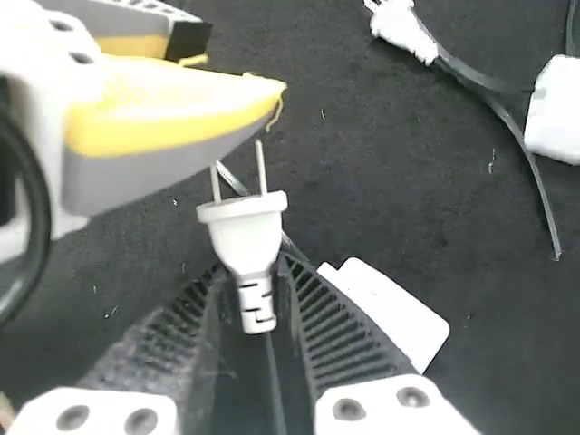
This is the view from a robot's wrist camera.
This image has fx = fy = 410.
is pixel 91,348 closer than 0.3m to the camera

yes

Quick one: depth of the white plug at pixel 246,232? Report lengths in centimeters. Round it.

I'd say 12cm.

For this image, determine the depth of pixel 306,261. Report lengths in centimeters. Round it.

About 20cm from the camera.

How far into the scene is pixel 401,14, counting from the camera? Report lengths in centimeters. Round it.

Maybe 24cm.

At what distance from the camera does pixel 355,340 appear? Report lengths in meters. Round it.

Close to 0.09m.

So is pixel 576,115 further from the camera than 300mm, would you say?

no

